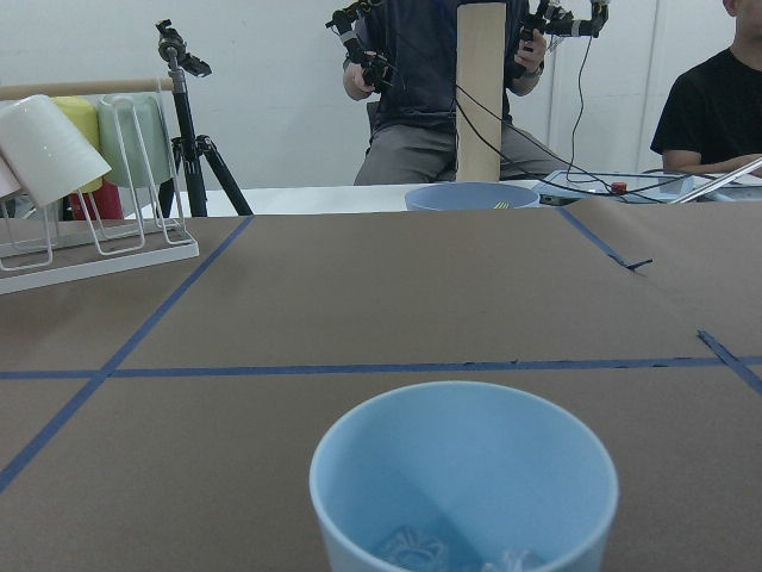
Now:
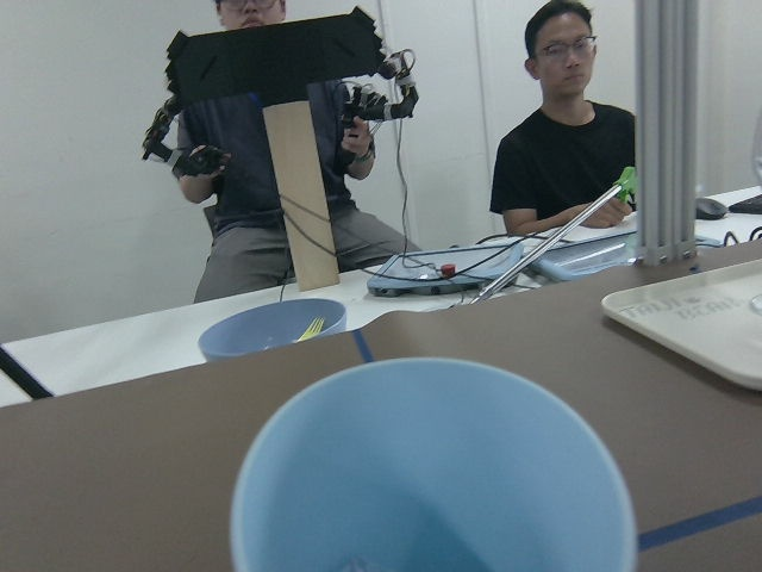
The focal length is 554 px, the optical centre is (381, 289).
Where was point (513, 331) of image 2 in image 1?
[719, 225]
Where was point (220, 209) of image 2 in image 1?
[382, 106]
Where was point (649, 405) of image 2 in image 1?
out of view
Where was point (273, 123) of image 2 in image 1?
[467, 21]
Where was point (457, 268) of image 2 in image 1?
[628, 187]
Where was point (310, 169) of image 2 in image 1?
[494, 71]
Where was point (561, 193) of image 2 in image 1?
[732, 140]
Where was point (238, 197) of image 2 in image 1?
[402, 97]
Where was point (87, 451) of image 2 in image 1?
[350, 248]
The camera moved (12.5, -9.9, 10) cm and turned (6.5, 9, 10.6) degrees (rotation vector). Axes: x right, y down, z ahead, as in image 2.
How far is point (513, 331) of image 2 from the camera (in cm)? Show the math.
Same point in image 1: (719, 225)
Lens distortion: small
Without the rotation = (719, 225) rotated by (-6.5, -9, -10.6) degrees = (596, 242)
Parallax in y = 242 - 331 = -89 px
Pixels from centre = 242 - 289 = -47 px
Depth = (focal length * move down - pixels from centre * move ahead) / parallax = (554 * (-9.9) - (-47) * 10) / (-89) = (-5484.6 - (-470)) / (-89) = -5014.6 / (-89) = 56.3 cm
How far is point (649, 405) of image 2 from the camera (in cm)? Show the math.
Same point in image 1: out of view, so can't triangulate
Depth by eye: about 39.7 cm
